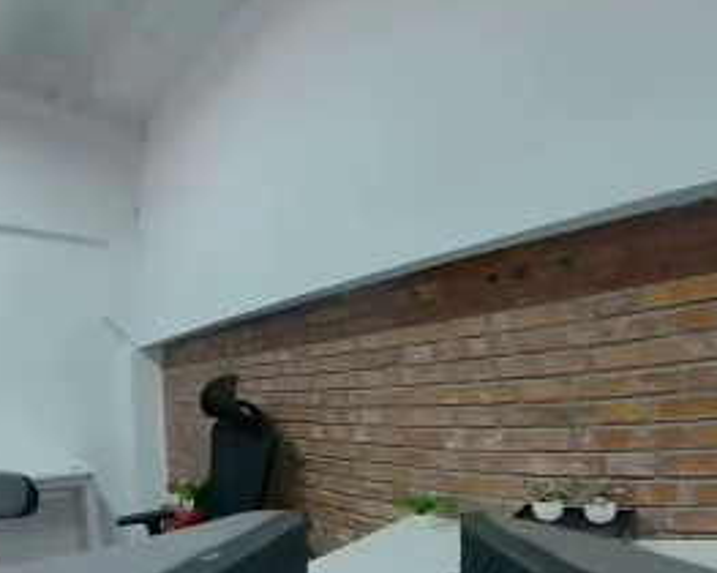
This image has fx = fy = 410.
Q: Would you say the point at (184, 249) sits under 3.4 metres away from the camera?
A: Yes.
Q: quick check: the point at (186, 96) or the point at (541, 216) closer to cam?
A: The point at (541, 216) is the nearer one.
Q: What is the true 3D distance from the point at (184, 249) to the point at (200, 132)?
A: That's roughly 0.7 metres.
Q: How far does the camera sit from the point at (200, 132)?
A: Estimated at 2.2 metres.
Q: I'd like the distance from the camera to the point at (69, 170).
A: Its depth is about 2.5 metres.
